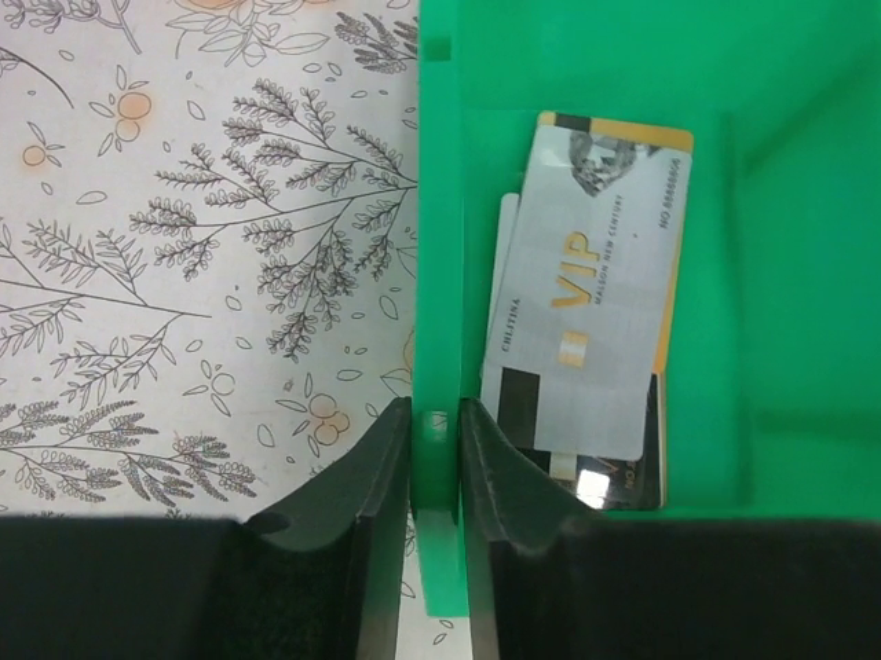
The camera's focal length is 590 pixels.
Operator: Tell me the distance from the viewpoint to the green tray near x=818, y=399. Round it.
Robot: Roughly 17 cm.
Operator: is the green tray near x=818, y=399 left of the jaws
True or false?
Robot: false
